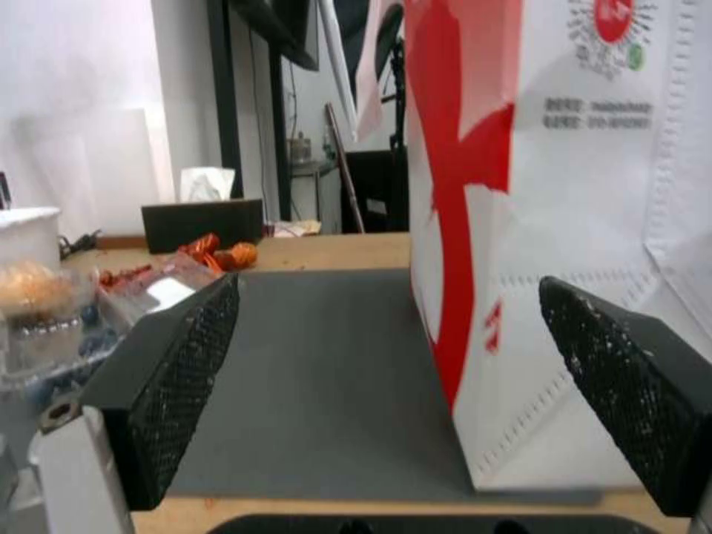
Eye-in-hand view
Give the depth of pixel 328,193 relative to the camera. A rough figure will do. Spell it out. eighty-nine inches
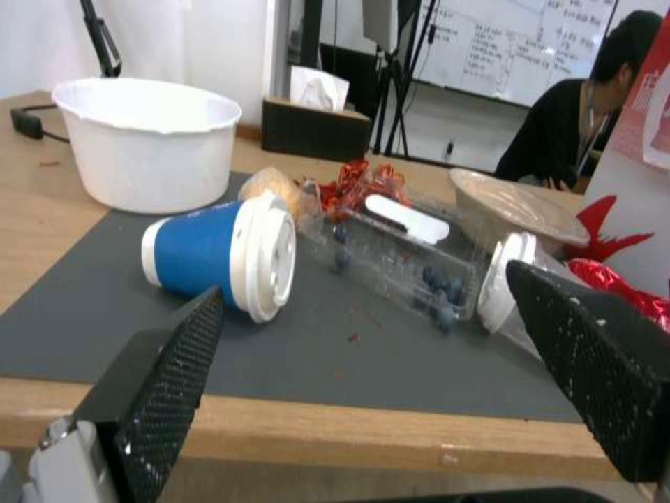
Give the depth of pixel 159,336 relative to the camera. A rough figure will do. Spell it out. four inches
